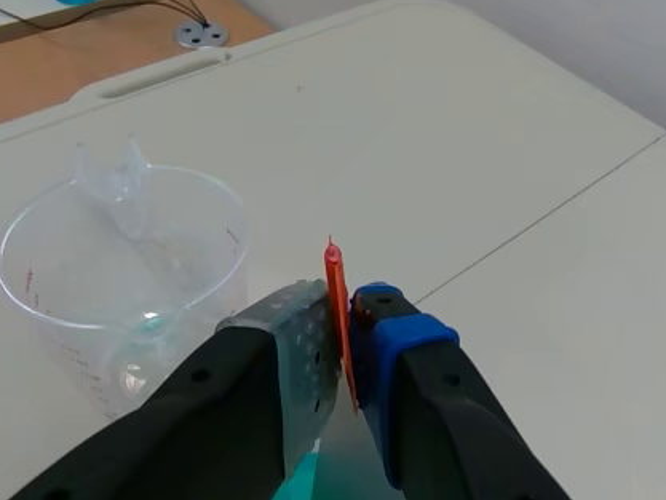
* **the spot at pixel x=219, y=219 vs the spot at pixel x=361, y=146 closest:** The spot at pixel x=219, y=219.
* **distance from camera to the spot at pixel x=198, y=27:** 95.3 cm.
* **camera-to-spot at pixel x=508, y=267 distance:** 36.9 cm.
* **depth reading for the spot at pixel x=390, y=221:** 39.4 cm.
